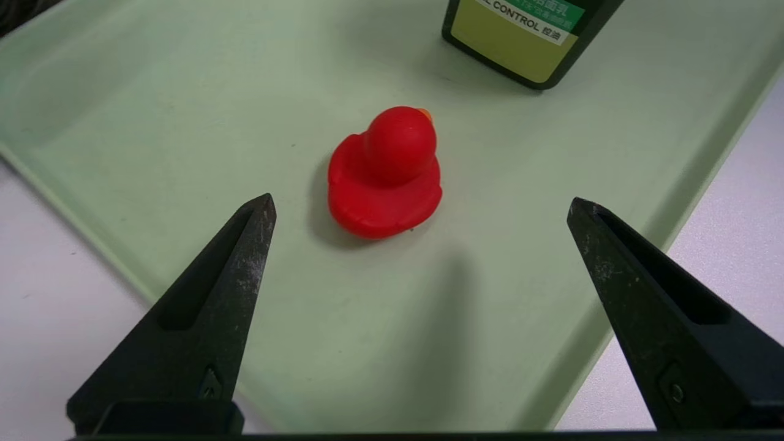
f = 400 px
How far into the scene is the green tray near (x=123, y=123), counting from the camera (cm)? About 17 centimetres
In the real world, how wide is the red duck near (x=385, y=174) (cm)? About 4 centimetres
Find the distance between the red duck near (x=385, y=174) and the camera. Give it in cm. About 14 centimetres
